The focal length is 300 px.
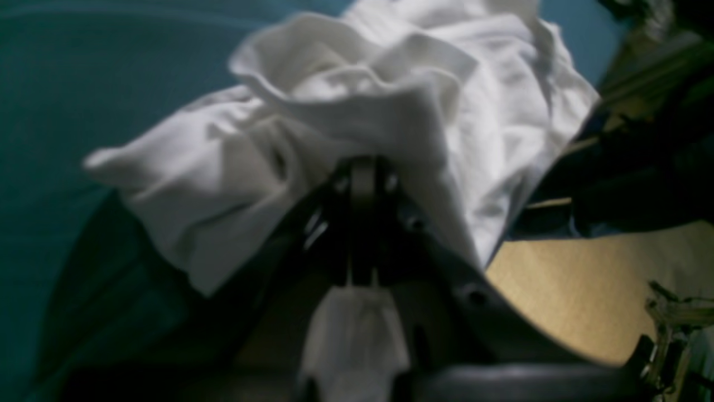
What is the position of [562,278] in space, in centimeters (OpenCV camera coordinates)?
(88.0, 32.9, 132.9)

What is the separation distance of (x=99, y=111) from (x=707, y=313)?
83.30 inches

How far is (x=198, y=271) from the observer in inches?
5.37

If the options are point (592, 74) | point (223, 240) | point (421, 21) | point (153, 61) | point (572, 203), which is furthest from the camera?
point (572, 203)

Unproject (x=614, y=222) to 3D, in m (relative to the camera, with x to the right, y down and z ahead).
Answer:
(0.645, 0.047, 0.770)

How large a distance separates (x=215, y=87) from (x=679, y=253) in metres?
2.469

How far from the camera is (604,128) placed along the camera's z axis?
0.780 metres

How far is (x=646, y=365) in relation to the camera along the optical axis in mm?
1423

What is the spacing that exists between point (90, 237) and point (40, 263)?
23mm

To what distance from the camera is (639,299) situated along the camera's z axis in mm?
1493

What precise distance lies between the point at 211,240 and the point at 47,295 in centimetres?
9.2

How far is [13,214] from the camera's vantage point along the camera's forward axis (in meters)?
0.144

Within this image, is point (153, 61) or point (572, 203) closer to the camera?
point (153, 61)

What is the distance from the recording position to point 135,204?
12.2cm

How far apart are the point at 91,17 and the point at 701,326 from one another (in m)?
2.196

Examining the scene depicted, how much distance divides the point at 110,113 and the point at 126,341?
0.123 meters

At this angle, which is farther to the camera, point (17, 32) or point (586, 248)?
point (586, 248)

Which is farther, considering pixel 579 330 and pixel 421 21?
pixel 579 330

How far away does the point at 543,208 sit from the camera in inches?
36.98

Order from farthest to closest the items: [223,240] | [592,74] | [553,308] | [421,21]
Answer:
[553,308] > [592,74] > [421,21] > [223,240]

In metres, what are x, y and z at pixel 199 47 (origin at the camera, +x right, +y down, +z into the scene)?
(-0.104, -0.100, 0.193)

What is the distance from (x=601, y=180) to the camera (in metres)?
0.773

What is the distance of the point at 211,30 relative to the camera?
19.8cm
